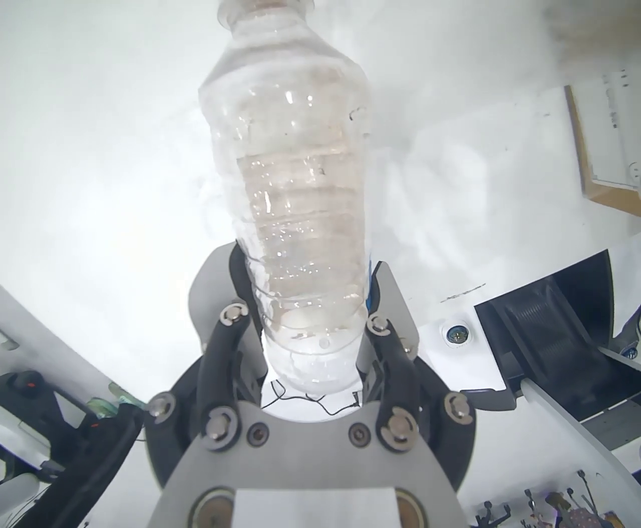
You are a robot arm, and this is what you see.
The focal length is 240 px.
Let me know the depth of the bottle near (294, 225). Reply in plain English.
Estimated at 3.6 inches.
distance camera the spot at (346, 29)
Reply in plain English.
I'd estimate 4.6 inches.
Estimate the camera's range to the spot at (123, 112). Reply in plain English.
It's roughly 5.4 inches from the lens.
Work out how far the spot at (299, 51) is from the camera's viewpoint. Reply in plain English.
2.9 inches.
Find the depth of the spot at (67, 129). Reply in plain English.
Roughly 5.5 inches from the viewpoint.
